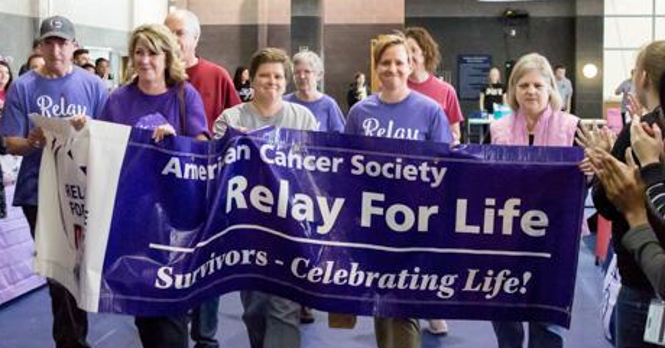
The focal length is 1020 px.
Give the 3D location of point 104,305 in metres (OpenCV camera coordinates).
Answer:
(-0.89, 0.51, 3.96)

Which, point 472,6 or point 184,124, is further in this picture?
point 472,6

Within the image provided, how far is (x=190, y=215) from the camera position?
13.3 feet

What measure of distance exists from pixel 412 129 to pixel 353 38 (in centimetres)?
1550

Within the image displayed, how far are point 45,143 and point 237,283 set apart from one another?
3.66 ft

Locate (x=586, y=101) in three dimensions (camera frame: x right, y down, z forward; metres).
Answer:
(4.55, -1.29, 18.52)

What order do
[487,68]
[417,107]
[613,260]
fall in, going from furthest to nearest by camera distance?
[487,68]
[417,107]
[613,260]

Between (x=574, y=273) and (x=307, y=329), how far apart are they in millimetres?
2690

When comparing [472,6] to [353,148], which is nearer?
[353,148]

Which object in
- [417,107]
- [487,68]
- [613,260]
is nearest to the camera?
[613,260]

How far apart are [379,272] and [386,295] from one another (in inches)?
3.8

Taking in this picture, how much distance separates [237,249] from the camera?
13.3 ft

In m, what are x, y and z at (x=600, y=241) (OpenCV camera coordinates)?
(2.19, 0.56, 8.39)

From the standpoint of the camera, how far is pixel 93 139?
4.01m

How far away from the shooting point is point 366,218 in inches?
158

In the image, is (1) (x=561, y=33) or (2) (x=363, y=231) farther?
(1) (x=561, y=33)

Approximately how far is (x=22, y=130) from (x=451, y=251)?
2.42 meters

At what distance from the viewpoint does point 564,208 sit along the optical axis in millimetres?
3874

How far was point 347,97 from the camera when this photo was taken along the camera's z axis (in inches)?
719

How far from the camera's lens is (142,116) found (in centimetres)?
447

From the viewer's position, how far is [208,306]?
547 cm

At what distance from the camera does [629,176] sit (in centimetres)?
257

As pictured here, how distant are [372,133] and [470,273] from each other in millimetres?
915
